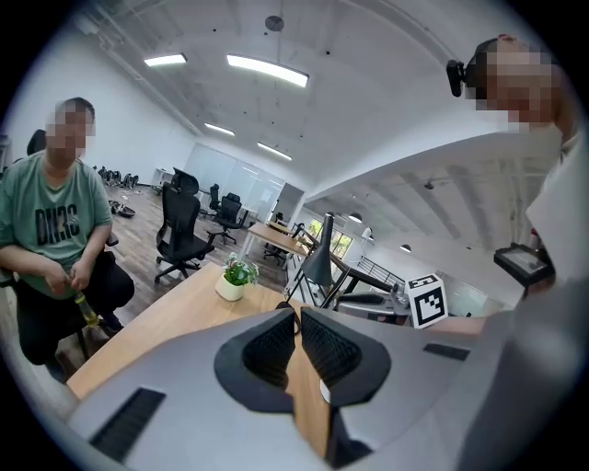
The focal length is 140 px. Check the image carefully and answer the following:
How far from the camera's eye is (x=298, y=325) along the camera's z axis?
1.955 feet

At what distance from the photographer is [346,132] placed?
9.123 feet

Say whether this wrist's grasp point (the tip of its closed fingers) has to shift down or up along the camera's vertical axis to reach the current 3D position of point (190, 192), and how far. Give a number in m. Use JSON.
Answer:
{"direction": "up", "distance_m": 0.417}

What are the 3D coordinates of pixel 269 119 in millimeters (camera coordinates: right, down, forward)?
(-867, -3720, 3559)

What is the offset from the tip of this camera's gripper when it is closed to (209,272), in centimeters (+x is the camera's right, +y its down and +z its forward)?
(-46.3, 13.5, 53.3)

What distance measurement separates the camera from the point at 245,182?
4966 millimetres

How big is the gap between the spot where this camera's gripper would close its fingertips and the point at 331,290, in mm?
1407

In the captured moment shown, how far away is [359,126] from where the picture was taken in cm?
238.8

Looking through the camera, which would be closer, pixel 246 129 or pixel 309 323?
pixel 309 323

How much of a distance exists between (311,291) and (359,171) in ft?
6.034

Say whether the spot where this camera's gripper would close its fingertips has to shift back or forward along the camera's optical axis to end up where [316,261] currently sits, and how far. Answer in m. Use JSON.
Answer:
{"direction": "forward", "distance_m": 0.420}

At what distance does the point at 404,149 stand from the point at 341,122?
234.7 cm

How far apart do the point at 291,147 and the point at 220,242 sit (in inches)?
168.14

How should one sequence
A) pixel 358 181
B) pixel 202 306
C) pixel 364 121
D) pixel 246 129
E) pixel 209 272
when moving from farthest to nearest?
pixel 246 129 → pixel 364 121 → pixel 358 181 → pixel 209 272 → pixel 202 306

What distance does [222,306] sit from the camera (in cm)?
49.1

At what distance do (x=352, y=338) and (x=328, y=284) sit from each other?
46.7 centimetres

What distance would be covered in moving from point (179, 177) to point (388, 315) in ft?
4.708

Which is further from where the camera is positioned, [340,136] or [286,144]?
[286,144]

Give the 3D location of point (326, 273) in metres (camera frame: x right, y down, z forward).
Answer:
(0.114, 0.143, 0.518)

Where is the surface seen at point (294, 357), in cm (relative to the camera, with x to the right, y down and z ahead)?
(-0.6, 44.9, 41.9)

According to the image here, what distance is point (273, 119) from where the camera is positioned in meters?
3.495

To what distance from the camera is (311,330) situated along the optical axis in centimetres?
8.7

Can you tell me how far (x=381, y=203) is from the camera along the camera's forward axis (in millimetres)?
4745

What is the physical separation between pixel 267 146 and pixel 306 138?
1266 millimetres

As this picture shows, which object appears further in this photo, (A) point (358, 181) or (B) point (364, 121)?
(B) point (364, 121)

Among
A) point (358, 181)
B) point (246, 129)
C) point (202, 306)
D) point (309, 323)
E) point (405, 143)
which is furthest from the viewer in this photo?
point (246, 129)

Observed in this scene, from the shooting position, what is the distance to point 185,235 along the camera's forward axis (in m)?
1.062
